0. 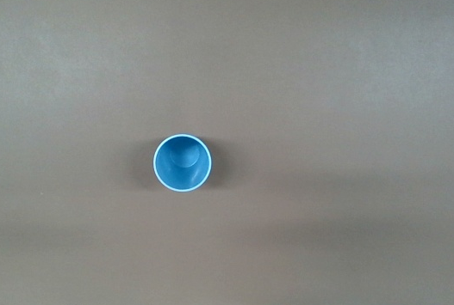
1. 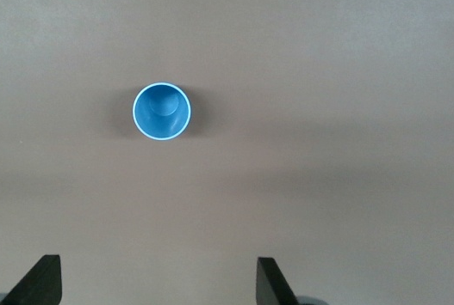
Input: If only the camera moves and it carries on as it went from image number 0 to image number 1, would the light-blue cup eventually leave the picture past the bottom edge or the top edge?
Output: The top edge
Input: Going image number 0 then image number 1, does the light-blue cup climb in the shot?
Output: Yes
